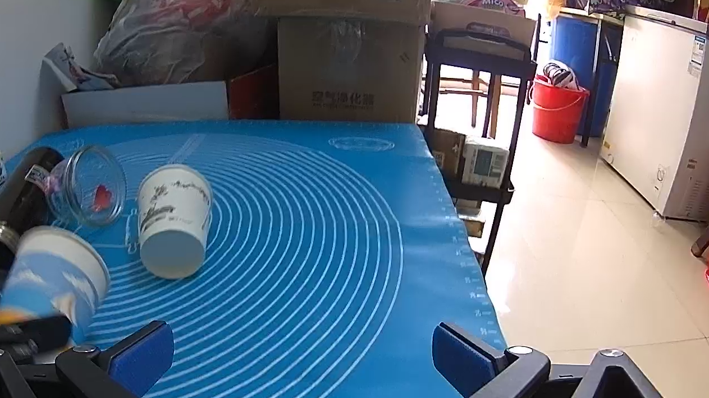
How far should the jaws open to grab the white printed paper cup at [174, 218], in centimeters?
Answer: 6.0 cm
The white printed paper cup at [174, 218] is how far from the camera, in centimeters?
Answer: 30.8 cm
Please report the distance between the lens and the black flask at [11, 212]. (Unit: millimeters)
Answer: 313 mm
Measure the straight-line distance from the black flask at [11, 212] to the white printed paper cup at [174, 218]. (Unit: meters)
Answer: 0.171 m
